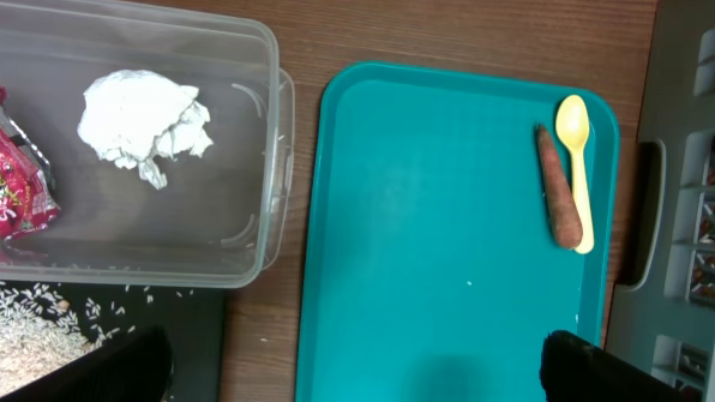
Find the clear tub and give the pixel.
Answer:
[254, 250]

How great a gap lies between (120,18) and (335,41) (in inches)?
7.08

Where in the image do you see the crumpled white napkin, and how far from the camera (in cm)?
(140, 120), 31.2 cm

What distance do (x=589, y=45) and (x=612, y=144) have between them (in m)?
0.109

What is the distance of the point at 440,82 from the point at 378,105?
65 mm

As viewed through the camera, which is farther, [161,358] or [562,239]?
[562,239]

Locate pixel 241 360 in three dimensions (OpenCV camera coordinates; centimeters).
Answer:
(-11.0, 15.2, 36.7)

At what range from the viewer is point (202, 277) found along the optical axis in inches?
10.62

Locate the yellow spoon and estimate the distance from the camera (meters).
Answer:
[578,159], 0.391 meters

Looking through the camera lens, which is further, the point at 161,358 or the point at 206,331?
the point at 206,331

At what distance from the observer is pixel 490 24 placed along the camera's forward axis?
395mm

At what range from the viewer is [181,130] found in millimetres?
334

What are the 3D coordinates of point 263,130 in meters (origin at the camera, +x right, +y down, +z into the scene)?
(-0.088, -0.066, 0.366)

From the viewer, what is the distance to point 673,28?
39.7cm

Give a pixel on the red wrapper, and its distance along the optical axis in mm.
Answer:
[7, 171], 306 mm

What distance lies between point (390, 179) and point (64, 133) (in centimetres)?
29.8

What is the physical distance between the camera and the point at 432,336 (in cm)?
38.5

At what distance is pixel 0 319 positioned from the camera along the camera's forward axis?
338 millimetres

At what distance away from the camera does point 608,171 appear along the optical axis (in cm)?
39.5

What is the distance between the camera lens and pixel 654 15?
418 mm

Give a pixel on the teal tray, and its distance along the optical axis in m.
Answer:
[439,231], 0.385 m

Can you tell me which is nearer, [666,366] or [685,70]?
[666,366]
